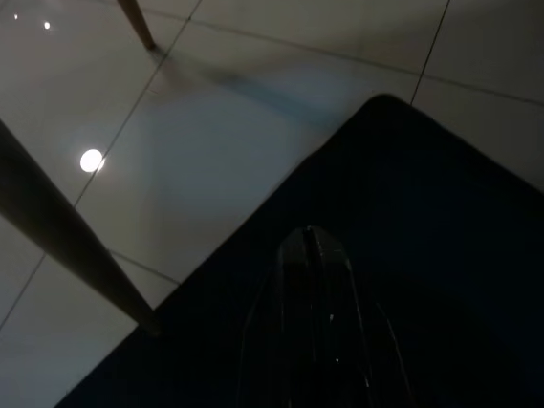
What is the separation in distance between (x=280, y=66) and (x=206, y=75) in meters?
0.17

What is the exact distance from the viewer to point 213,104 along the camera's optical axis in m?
0.87

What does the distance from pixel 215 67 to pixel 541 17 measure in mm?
743

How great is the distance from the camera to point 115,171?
0.85m

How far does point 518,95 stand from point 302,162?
1.595ft

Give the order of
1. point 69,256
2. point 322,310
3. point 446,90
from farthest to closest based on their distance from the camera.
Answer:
point 446,90
point 69,256
point 322,310

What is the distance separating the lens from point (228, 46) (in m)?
0.92

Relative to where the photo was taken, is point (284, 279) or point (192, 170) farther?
point (192, 170)

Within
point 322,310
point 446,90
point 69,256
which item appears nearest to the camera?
point 322,310

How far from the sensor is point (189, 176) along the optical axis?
0.82m

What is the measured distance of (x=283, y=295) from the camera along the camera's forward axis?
79 millimetres

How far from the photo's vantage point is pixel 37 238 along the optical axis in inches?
12.45

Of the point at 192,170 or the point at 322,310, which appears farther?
the point at 192,170

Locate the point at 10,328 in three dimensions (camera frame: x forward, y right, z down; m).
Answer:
(0.761, -0.501, 0.239)

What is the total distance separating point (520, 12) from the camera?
2.756 ft

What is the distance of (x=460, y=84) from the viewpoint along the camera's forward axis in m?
0.81

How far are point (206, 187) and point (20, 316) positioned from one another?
1.425ft

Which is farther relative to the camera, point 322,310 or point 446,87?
point 446,87

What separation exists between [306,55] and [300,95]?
0.343ft

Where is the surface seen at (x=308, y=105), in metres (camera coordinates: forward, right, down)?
(0.838, 0.080, -0.214)

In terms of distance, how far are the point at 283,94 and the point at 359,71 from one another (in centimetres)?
17.5

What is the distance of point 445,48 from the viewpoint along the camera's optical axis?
83.9 centimetres

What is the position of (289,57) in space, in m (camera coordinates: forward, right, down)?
(0.882, 0.040, -0.336)
